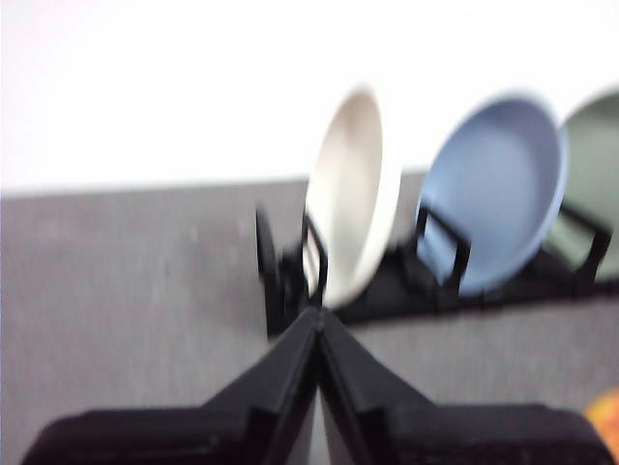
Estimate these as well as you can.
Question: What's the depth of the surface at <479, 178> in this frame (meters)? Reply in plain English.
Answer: Depth: 0.480 metres.

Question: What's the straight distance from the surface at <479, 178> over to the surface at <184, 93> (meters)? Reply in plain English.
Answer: I'd say 0.468 metres.

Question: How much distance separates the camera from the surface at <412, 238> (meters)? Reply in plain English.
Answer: Looks like 0.496 metres.

